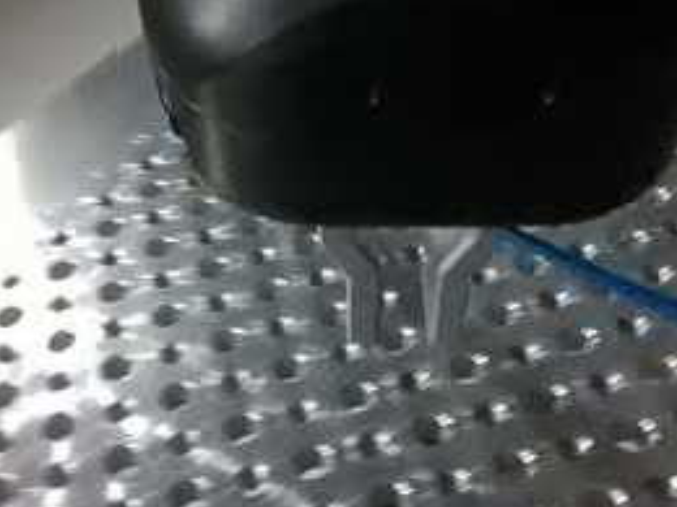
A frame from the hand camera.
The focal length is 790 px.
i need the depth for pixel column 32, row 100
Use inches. 12.0 inches
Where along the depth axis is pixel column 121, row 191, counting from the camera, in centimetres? 25.8 centimetres
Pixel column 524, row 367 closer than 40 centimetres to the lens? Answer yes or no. Yes
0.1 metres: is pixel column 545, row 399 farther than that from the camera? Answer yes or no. Yes
